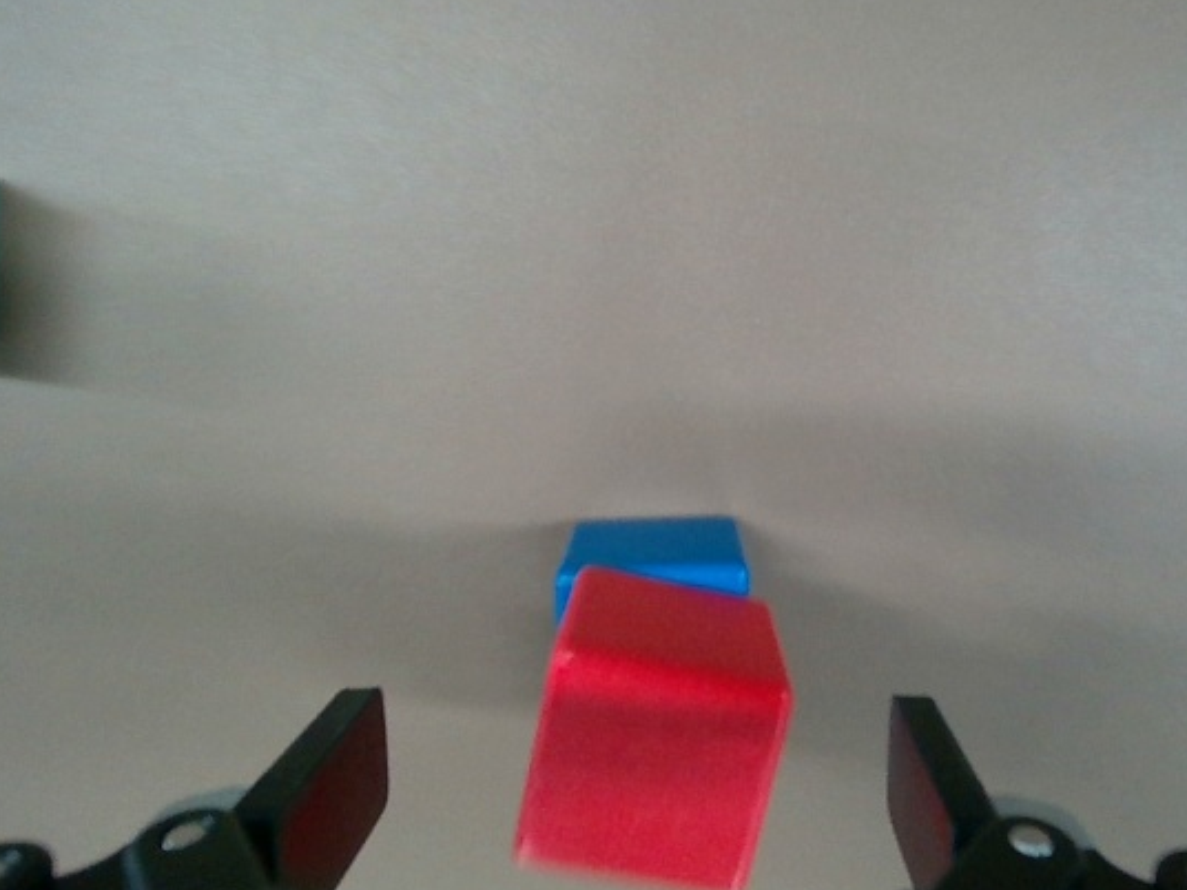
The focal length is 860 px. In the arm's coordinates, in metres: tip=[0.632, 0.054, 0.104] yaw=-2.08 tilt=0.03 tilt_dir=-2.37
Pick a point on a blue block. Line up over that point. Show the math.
Blue block: pixel (656, 559)
Going straight down, the gripper lands at: (647, 700)
Offset right in the image ≈ 0.001 m
Offset up in the image ≈ 0.011 m
Image right, in the arm's axes = (cos(yaw), sin(yaw)) = (cos(-2.08), sin(-2.08)) = (-0.487, -0.873)
Image up, in the arm's axes = (-sin(yaw), cos(yaw)) = (0.873, -0.487)
Move = offset right · image right + offset up · image up = 0.001 · (-0.487, -0.873) + 0.011 · (0.873, -0.487) = (0.009, -0.006) m
Target = tip + move = (0.632, 0.054) + (0.009, -0.006) = (0.641, 0.048) m
Distance to move = √(0.009² + (-0.006)²) = 0.011 m
Lined up before moving (within 0.02 m)? 0.011 < 0.02, so yes
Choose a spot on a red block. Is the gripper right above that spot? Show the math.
Red block: pixel (656, 758)
Going straight down, the gripper lands at: (647, 700)
Offset right in the image ≈ 0.001 m
Offset up in the image ≈ -0.013 m
Image right, in the arm's axes = (cos(yaw), sin(yaw)) = (cos(-2.08), sin(-2.08)) = (-0.487, -0.873)
Image up, in the arm's axes = (-sin(yaw), cos(yaw)) = (0.873, -0.487)
Move = offset right · image right + offset up · image up = 0.001 · (-0.487, -0.873) + (-0.013) · (0.873, -0.487) = (-0.012, 0.005) m
Target = tip + move = (0.632, 0.054) + (-0.012, 0.005) = (0.620, 0.059) m
Distance to move = √((-0.012)² + 0.005²) = 0.013 m
Lined up (within 0.02 m)? 0.013 < 0.02, so yes
